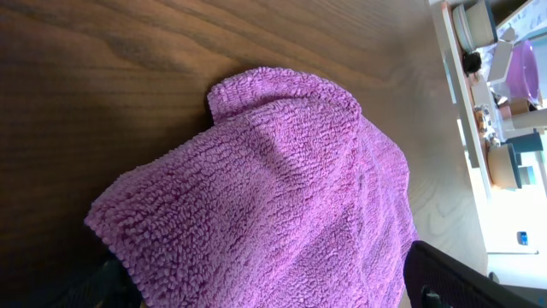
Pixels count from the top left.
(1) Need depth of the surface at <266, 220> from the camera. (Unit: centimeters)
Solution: 13.2 centimeters
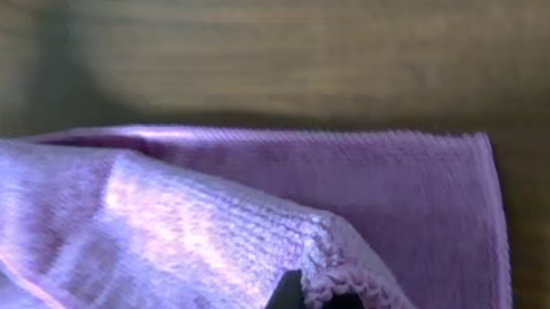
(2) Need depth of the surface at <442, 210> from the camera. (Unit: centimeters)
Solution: 14.1 centimeters
